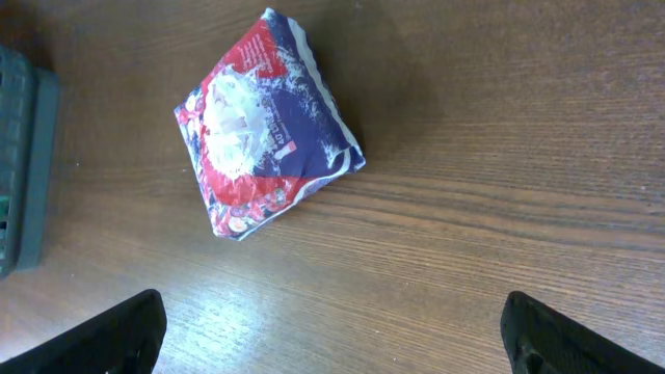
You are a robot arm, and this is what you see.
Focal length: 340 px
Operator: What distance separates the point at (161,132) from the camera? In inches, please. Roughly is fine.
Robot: 15 inches.
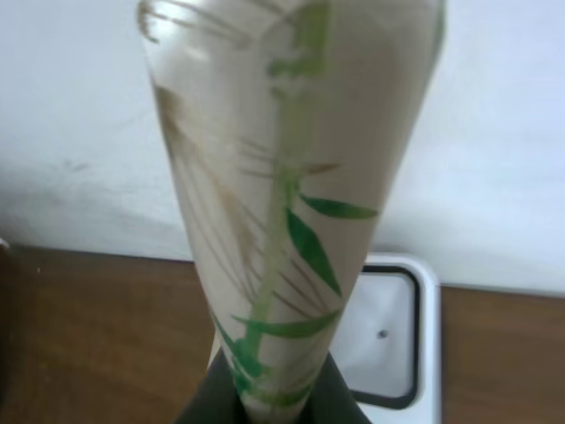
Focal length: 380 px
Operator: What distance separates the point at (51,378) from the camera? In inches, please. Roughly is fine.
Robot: 18 inches.
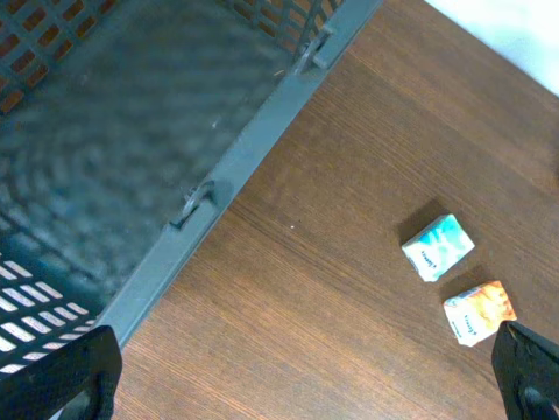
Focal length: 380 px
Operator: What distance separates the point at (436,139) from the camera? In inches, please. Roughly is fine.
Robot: 20 inches.
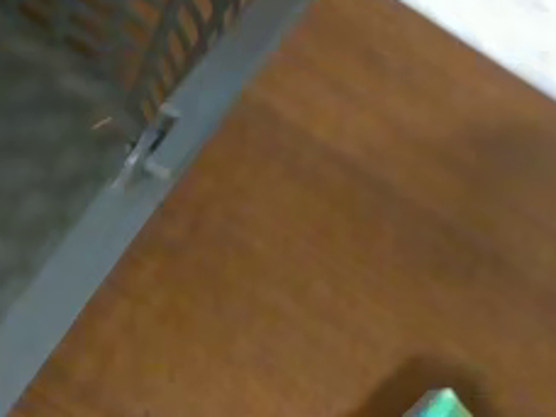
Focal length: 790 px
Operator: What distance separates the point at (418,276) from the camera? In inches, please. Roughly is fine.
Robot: 22 inches.
